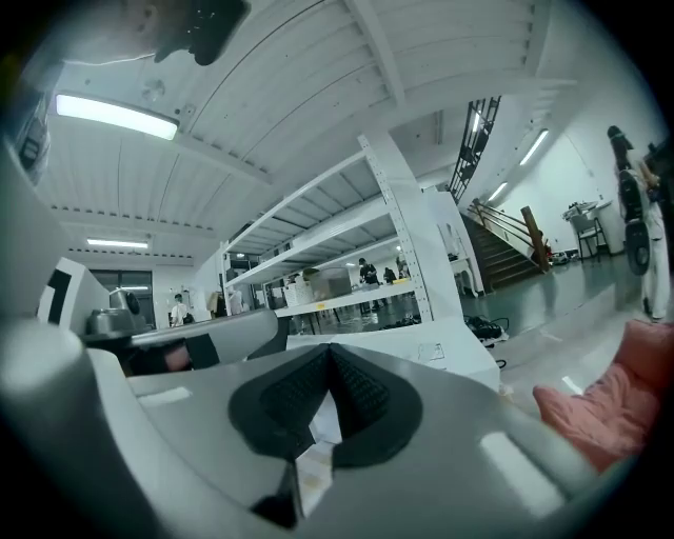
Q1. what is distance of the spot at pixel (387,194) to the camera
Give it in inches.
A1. 30.9in.

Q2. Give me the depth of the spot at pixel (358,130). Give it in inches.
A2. 56.6in.

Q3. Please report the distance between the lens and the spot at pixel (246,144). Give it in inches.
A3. 56.4in.

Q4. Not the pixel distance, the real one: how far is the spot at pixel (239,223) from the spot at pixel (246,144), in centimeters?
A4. 150.1cm.

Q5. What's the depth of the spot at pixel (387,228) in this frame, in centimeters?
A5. 115.3cm.

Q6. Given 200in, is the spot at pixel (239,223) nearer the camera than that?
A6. Yes.

